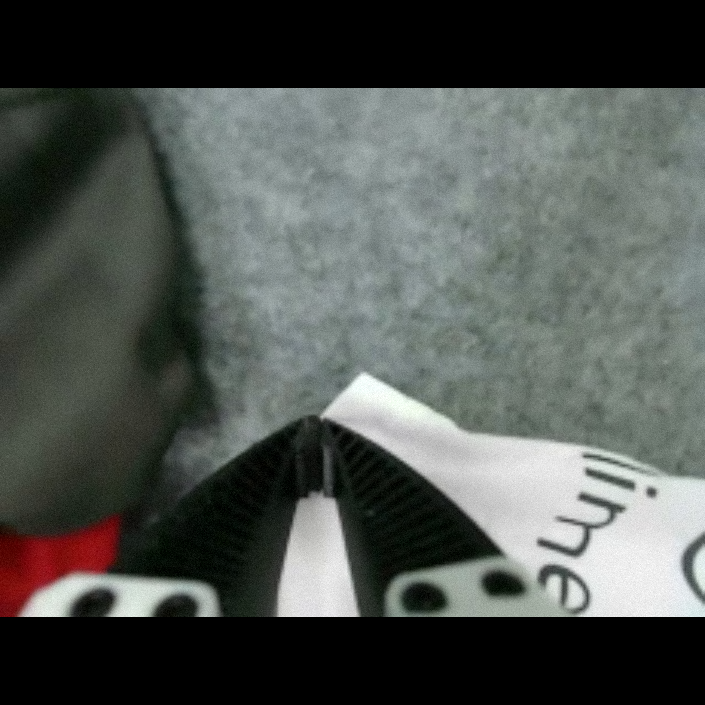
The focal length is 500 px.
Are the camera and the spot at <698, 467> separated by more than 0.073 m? Yes
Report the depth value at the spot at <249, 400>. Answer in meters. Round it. The camera is 0.12 m from the spot at <249, 400>.
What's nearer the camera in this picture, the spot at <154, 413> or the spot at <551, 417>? The spot at <154, 413> is closer.
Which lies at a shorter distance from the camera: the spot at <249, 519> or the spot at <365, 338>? The closer one is the spot at <249, 519>.
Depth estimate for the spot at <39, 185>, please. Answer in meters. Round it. Somewhere near 0.10 m.
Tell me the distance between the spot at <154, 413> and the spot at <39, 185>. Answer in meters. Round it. Roughly 0.05 m in a straight line.
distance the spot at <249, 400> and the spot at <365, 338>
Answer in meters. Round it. The distance is about 0.03 m.
